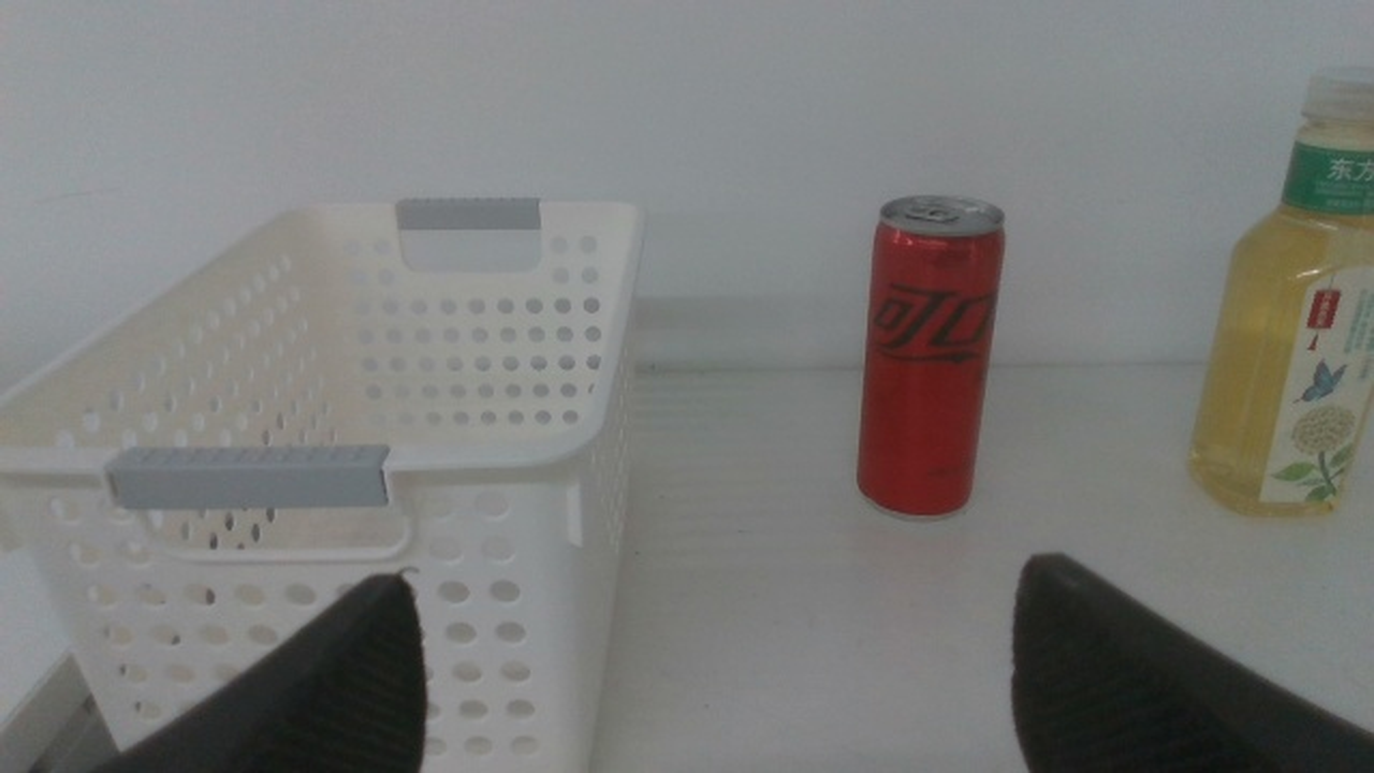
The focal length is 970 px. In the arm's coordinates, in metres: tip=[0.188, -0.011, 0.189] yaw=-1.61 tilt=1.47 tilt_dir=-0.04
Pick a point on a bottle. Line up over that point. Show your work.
Bottle: at (1291, 368)
Spot straight below the gripper: below the picture
Error right in the picture ≈ 0.272 m
Error up in the picture ≈ 0.305 m
Picture right, in the arm's axes = (cos(yaw), sin(yaw)) = (cos(-1.61), sin(-1.61)) = (-0.039, -0.999)
Picture up, in the arm's axes = (-sin(yaw), cos(yaw)) = (0.999, -0.039)
Move = error right × picture right + error up × picture up = 0.272 × (-0.039, -0.999) + 0.305 × (0.999, -0.039) = (0.294, -0.284) m
Goal = tip + move = (0.188, -0.011) + (0.294, -0.284) = (0.482, -0.295) m
Length of the move = √(0.294² + (-0.284)²) = 0.409 m
Lined up to begin with (within 0.02 m)? 0.409 ≥ 0.02, so no
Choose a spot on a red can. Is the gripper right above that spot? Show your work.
Red can: at (937, 239)
Spot straight below the gripper: below the picture
Error right in the picture ≈ 0.101 m
Error up in the picture ≈ 0.293 m
Picture right, in the arm's axes = (cos(yaw), sin(yaw)) = (cos(-1.61), sin(-1.61)) = (-0.039, -0.999)
Picture up, in the arm's axes = (-sin(yaw), cos(yaw)) = (0.999, -0.039)
Move = error right × picture right + error up × picture up = 0.101 × (-0.039, -0.999) + 0.293 × (0.999, -0.039) = (0.289, -0.112) m
Goal = tip + move = (0.188, -0.011) + (0.289, -0.112) = (0.477, -0.123) m
Length of the move = √(0.289² + (-0.112)²) = 0.310 m
Lined up (within 0.02 m)? 0.310 ≥ 0.02, so no
